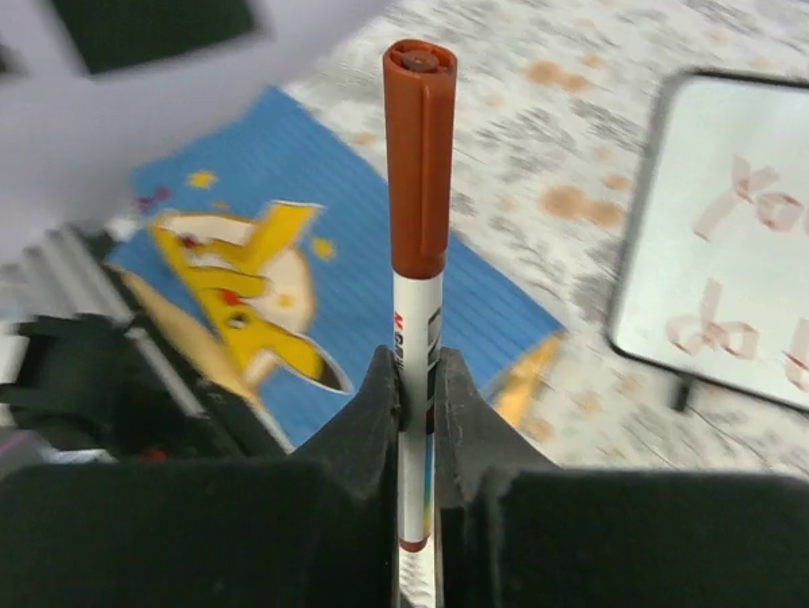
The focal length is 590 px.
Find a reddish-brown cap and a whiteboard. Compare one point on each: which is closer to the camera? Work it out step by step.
Reddish-brown cap: at (418, 62), depth ≈ 9.4 cm
Whiteboard: at (805, 293), depth ≈ 37.0 cm
Comparison: 9.4 < 37.0
Closer to the camera: reddish-brown cap
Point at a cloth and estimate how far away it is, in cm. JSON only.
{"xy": [263, 205], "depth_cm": 61.5}
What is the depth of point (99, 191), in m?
0.69
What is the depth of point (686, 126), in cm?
36.4
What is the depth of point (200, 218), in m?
0.61
